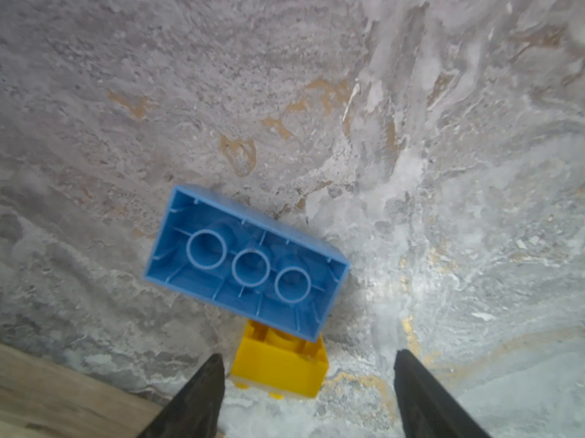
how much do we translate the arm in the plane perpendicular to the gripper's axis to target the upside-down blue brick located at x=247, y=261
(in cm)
left by 2.2 cm; up by 3.6 cm

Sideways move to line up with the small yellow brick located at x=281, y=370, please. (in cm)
left by 0.9 cm

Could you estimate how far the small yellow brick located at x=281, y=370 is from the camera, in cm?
approx. 8.8 cm

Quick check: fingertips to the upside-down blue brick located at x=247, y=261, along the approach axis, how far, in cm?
approx. 1.5 cm

